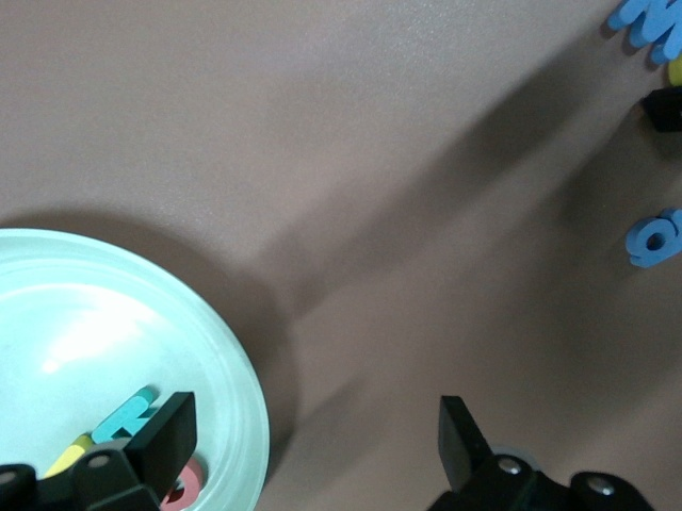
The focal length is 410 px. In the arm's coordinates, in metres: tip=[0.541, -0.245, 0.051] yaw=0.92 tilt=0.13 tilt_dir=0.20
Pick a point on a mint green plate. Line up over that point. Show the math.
Mint green plate: pixel (100, 325)
Spot straight below the gripper: (314, 358)
Gap right in the image: about -0.104 m
Gap up in the image: about 0.026 m
Image right, in the arm's axes = (cos(yaw), sin(yaw)) = (cos(0.92), sin(0.92)) = (0.606, 0.796)
Image up, in the arm's axes = (-sin(yaw), cos(yaw)) = (-0.796, 0.606)
Move = gap right * image right + gap up * image up = -0.104 * (0.606, 0.796) + 0.026 * (-0.796, 0.606) = (-0.084, -0.067) m
Goal = tip + move = (0.541, -0.245) + (-0.084, -0.067) = (0.457, -0.312) m
Length of the move = sqrt((-0.084)^2 + (-0.067)^2) = 0.107 m
Already lined up (within 0.02 m)? 0.107 >= 0.02, so no
